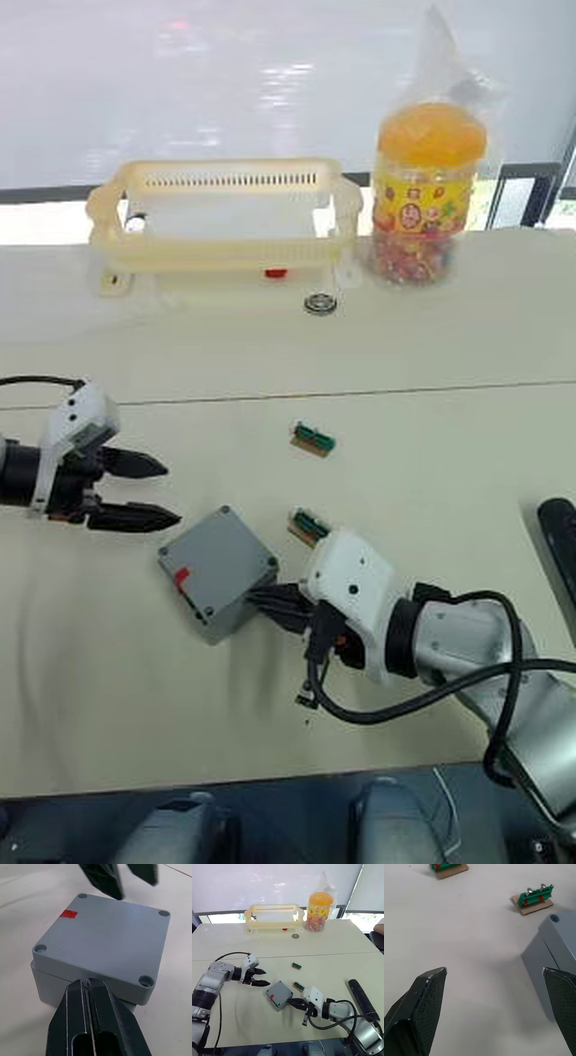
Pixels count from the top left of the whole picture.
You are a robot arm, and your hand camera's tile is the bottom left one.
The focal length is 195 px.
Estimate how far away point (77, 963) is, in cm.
10.3
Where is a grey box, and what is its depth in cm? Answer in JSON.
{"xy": [44, 981], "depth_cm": 12.6}
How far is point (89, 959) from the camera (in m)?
0.10
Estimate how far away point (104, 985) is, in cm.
9.4
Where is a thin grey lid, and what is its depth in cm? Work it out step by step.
Location: (109, 931)
Edges: (52, 924), (160, 960)
Span in pixels = √((160 - 52)² + (960 - 924)²) = 114 px
Actual span ≈ 6.8 cm
Distance = focal length · actual span / span in pixels = 195 · 6.8 / 114 = 11.6 cm
